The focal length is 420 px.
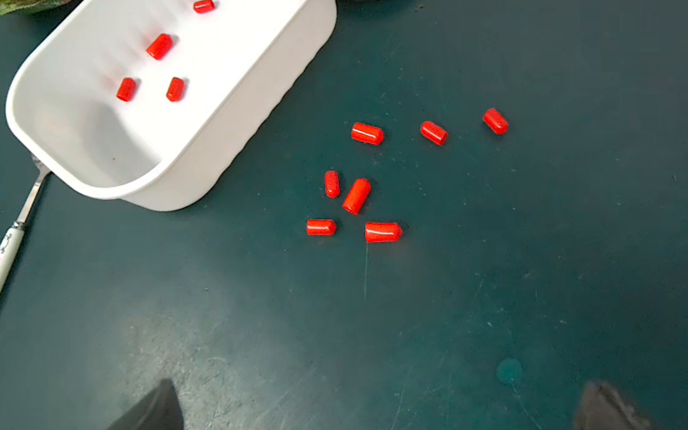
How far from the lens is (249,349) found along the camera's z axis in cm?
28.8

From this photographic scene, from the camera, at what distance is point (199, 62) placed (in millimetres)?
381

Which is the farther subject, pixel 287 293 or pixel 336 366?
pixel 287 293

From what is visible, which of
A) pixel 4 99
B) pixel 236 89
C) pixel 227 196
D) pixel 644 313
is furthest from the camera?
pixel 4 99

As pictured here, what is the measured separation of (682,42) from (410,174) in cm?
23.3

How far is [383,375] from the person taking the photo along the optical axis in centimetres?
26.7

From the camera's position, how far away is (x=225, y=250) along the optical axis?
31.6 centimetres

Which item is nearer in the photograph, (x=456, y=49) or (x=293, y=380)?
(x=293, y=380)

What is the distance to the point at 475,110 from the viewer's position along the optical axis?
0.313 metres

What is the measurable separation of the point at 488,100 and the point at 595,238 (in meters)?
0.121

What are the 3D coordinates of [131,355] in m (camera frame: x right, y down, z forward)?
(-0.144, 0.088, 0.304)

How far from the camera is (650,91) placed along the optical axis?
11.40 inches

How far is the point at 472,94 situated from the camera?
318 millimetres

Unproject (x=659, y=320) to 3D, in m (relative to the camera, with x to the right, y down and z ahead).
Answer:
(0.190, 0.059, 0.244)

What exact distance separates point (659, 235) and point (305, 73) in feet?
0.939

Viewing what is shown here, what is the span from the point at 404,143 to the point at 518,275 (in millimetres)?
121

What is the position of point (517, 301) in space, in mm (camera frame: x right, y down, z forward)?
(112, 50, 264)

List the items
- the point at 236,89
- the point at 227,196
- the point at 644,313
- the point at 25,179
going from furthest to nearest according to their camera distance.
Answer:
the point at 25,179
the point at 227,196
the point at 236,89
the point at 644,313

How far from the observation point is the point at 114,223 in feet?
1.122

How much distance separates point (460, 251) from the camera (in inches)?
11.07

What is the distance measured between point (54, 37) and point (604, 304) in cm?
43.4

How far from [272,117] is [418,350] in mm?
205

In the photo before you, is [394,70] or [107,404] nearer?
[107,404]
